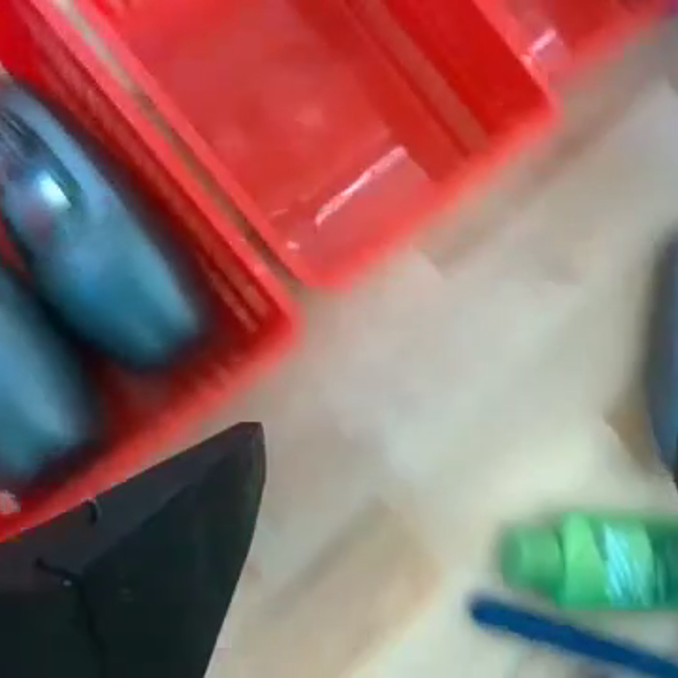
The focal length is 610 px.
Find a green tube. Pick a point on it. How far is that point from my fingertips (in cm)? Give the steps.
Where the fingertips would meet: at (474, 452), depth ≈ 11.0 cm
Green tube: at (614, 564), depth ≈ 22.5 cm
Forward = object depth - fingertip depth = 22.5 - 11.0 = 11.5 cm
Right of the fingertips ≈ 6.3 cm
Down from the fingertips ≈ 6.2 cm
Straight-line distance = sqrt(forward^2 + right^2 + down^2) = sqrt(11.5^2 + 6.3^2 + 6.2^2) = 14.5 cm
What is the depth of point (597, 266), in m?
0.27
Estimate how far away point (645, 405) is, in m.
0.27
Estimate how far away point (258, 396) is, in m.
0.23
